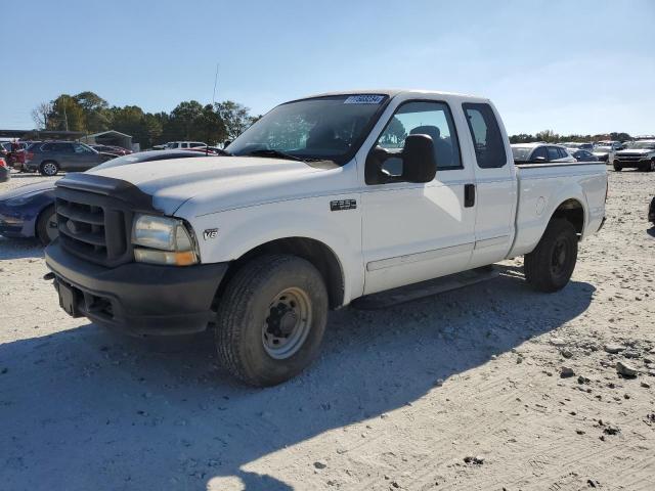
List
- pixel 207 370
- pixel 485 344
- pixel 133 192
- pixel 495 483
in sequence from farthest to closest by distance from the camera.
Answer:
pixel 485 344
pixel 207 370
pixel 133 192
pixel 495 483

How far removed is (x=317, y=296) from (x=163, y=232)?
44.1 inches

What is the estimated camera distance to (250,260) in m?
3.29

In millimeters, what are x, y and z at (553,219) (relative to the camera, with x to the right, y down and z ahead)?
(2453, -284, 5617)

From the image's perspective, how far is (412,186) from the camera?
386 cm

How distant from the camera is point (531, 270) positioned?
5.56 meters

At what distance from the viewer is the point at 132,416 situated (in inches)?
119

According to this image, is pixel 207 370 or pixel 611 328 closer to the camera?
pixel 207 370

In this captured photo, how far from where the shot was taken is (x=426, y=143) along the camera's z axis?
3486 mm

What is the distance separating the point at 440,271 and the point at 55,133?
2302 inches

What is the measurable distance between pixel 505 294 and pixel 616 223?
6.44m

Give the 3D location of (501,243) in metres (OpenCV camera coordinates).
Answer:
(1.63, -0.01, 4.83)

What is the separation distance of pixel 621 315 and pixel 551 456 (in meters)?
2.75

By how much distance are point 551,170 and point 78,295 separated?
4.48 metres

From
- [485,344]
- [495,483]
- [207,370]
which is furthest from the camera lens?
[485,344]

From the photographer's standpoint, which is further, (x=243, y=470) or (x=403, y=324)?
(x=403, y=324)

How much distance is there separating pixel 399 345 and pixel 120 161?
3326 mm

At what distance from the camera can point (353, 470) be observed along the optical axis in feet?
8.53

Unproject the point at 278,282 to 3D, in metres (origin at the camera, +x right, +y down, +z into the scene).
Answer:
(-0.30, 0.23, 3.19)

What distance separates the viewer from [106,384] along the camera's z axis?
338 centimetres

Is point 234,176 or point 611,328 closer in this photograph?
point 234,176

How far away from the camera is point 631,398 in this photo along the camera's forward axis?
337cm

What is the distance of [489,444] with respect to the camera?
284 cm
